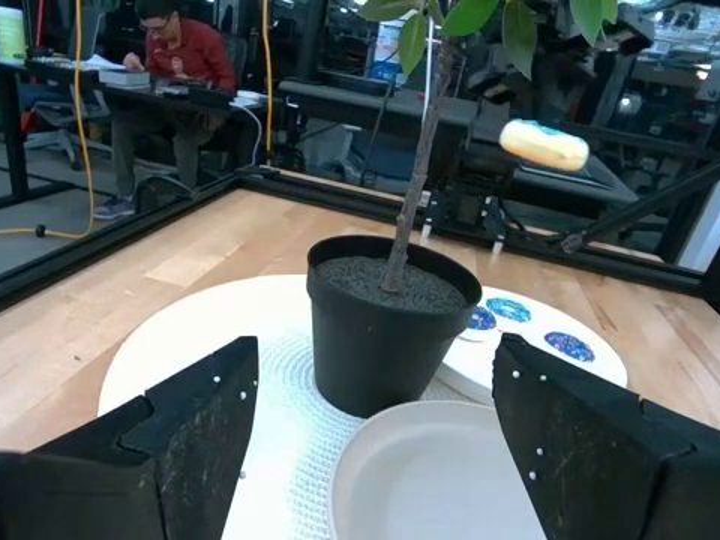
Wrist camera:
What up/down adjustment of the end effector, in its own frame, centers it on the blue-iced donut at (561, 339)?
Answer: 15.6 cm down
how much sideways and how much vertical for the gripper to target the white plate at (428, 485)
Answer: 4.6 cm right; 16.4 cm down
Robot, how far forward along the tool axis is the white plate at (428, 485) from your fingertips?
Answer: Roughly 13.6 cm
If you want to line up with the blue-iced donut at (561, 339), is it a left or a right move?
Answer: Right
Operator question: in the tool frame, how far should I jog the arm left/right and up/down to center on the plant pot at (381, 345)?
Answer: 1.9 cm right; 8.8 cm down
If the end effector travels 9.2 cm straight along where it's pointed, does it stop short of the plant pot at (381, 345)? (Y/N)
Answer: Y
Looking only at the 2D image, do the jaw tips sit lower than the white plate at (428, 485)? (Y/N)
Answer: N
